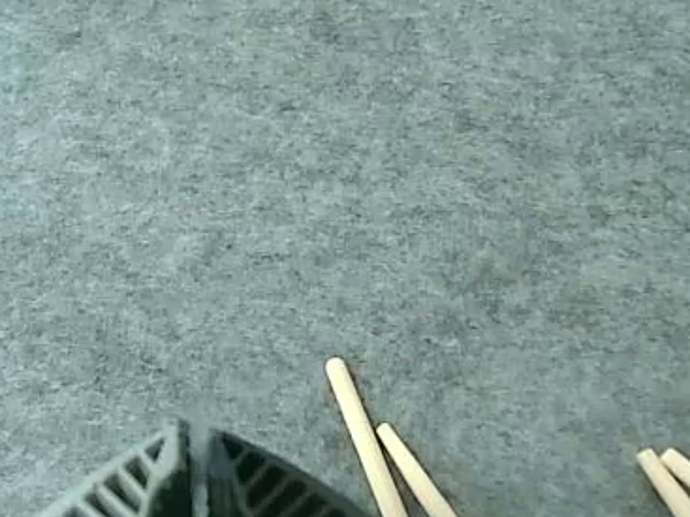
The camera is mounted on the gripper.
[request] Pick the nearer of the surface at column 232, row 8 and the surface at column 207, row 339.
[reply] The closer one is the surface at column 207, row 339.
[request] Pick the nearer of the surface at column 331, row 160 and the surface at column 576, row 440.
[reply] The closer one is the surface at column 576, row 440.
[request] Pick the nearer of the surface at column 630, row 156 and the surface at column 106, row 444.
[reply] The closer one is the surface at column 106, row 444.
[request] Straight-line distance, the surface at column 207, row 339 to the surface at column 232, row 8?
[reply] Just about 14.0cm.
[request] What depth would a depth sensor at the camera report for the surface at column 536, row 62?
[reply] It's roughly 30.0cm from the lens.
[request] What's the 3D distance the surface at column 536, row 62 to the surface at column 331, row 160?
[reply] Best guess: 8.1cm.
